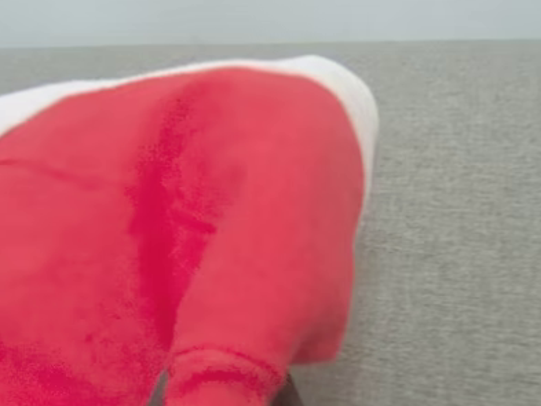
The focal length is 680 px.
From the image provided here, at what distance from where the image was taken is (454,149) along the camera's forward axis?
9.46 inches

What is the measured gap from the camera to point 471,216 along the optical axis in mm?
207

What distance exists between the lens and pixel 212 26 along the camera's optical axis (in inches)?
20.10

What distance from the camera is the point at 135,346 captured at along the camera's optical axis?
0.450ft

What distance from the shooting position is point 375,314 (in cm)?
17.8

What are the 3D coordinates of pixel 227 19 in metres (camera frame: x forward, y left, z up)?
(0.505, 0.030, 0.123)

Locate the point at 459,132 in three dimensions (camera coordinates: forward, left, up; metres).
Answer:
(0.250, -0.066, 0.024)

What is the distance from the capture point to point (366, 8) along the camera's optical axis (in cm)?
48.2

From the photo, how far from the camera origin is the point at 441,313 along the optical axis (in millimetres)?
175

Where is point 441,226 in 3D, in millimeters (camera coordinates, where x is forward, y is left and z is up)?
(205, -51, -7)

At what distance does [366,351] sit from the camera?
0.168m

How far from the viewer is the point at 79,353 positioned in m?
0.136

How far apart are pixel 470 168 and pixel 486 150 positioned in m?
0.013
